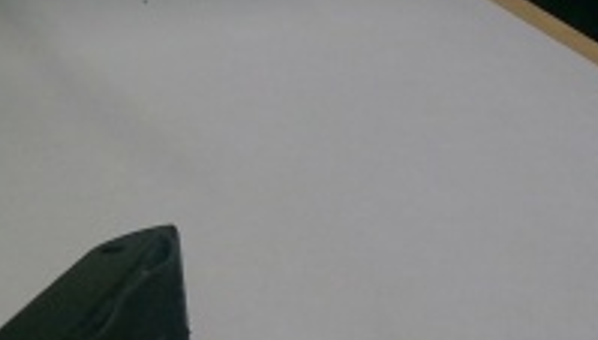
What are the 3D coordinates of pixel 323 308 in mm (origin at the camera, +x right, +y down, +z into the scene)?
(9, 48, 223)

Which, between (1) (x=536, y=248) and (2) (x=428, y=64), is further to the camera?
(2) (x=428, y=64)

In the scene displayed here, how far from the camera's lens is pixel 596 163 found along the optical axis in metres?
0.336

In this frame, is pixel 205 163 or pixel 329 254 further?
pixel 205 163

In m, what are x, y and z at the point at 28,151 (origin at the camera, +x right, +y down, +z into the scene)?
(-0.099, -0.006, 0.261)

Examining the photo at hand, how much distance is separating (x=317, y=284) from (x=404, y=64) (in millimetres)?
191

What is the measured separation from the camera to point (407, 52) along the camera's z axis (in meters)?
0.396

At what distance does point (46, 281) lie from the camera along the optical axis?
21.3 cm

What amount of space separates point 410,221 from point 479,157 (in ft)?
0.235

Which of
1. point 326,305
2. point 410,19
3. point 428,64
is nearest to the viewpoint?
point 326,305

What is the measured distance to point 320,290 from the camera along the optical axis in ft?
0.753

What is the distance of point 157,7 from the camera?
37.3cm

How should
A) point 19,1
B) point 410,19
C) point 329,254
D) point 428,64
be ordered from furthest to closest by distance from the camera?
point 410,19
point 428,64
point 19,1
point 329,254

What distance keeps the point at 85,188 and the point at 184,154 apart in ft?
0.139

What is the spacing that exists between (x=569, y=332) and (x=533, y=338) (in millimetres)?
17

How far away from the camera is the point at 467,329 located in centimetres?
22.6

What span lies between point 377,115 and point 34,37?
0.536 feet

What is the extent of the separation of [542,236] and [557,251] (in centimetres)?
1.0

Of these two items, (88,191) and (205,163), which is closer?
(88,191)

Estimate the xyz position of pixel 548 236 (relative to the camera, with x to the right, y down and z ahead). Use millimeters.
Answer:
(112, 29, 279)

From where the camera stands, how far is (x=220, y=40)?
0.358 m

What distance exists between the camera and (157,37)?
0.348 m

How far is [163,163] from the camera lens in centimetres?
26.9
